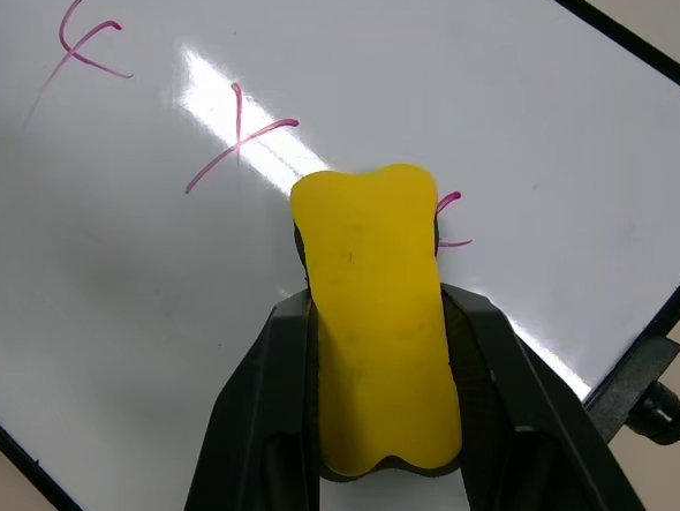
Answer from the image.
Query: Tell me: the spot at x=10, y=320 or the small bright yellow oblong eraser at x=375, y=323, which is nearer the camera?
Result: the small bright yellow oblong eraser at x=375, y=323
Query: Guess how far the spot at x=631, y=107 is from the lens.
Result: 129 millimeters
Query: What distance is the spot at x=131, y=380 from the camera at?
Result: 125 millimeters
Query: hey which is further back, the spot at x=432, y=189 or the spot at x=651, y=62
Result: the spot at x=651, y=62
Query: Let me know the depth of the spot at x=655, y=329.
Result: 117 millimeters
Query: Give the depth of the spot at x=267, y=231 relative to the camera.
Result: 131 millimeters
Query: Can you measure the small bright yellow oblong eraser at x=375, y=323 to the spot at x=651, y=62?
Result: 115 millimeters
